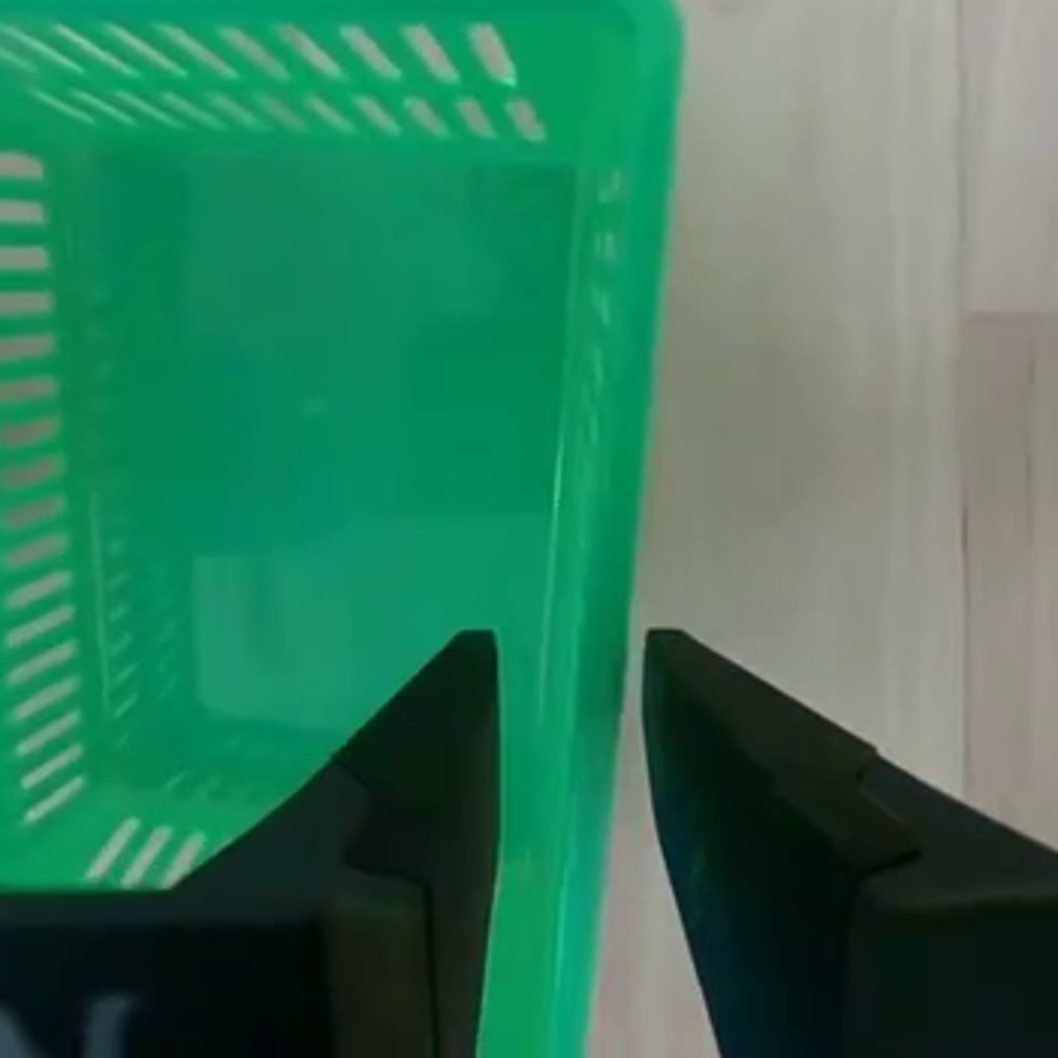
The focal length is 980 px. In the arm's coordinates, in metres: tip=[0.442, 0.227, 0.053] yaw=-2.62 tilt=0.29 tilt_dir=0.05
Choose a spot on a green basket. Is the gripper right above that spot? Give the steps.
Green basket: pixel (179, 245)
Going straight down, the gripper lands at: (584, 677)
Offset right in the image ~ -0.078 m
Offset up in the image ~ 0.048 m
Image right, in the arm's axes = (cos(yaw), sin(yaw)) = (cos(-2.62), sin(-2.62)) = (-0.867, -0.498)
Image up, in the arm's axes = (-sin(yaw), cos(yaw)) = (0.498, -0.867)
Move = offset right * image right + offset up * image up = -0.078 * (-0.867, -0.498) + 0.048 * (0.498, -0.867) = (0.092, -0.003) m
Target = tip + move = (0.442, 0.227) + (0.092, -0.003) = (0.534, 0.224) m
Distance to move = sqrt(0.092**2 + (-0.003)**2) = 0.092 m
Lined up (within 0.02 m)? 0.092 >= 0.02, so no
